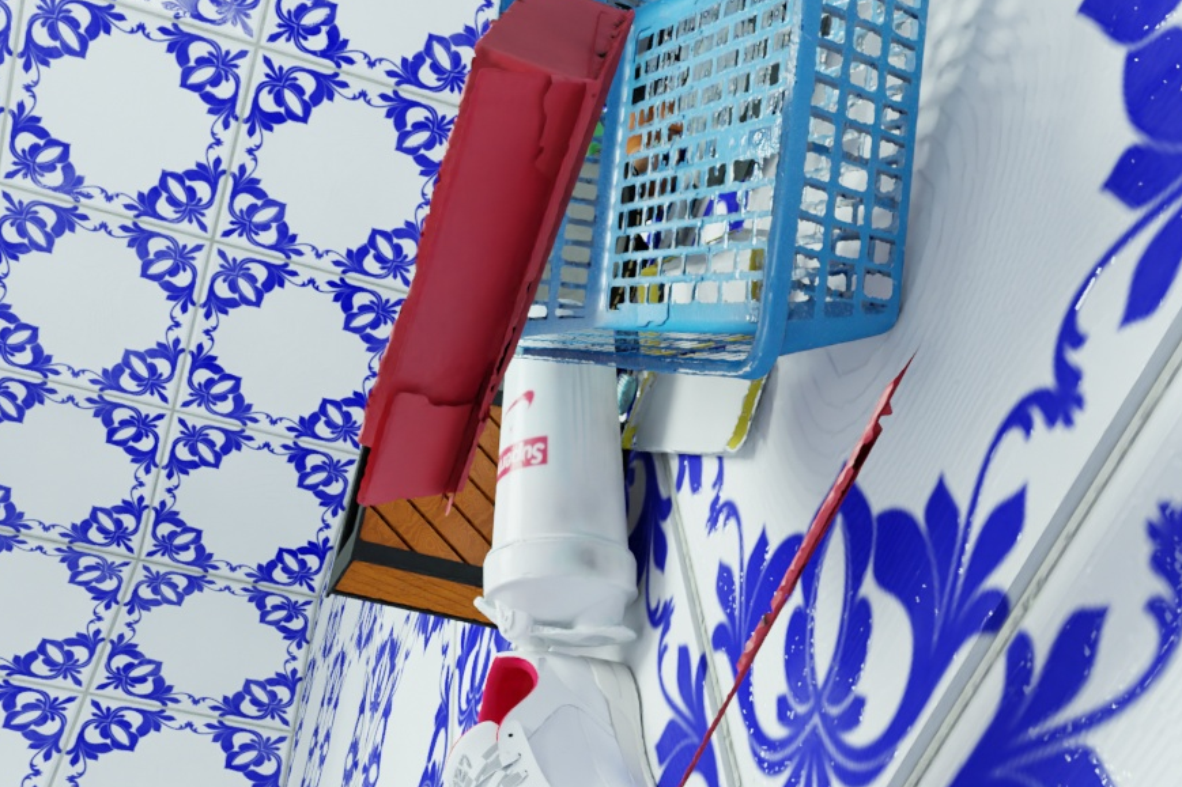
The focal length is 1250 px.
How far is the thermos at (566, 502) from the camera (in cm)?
80.3
